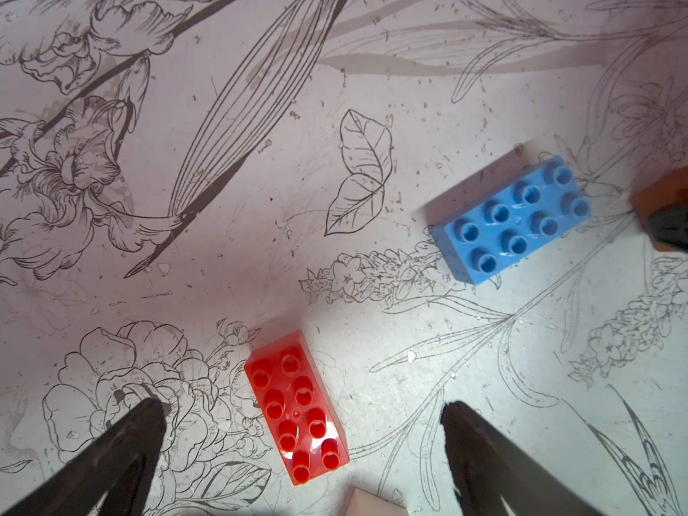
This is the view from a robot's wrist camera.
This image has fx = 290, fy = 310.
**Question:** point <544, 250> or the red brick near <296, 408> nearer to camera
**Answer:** red brick near <296, 408>

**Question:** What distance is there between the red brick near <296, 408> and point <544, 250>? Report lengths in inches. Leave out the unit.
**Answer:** 6.1

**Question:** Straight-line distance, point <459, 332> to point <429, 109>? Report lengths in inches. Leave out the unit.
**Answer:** 4.6

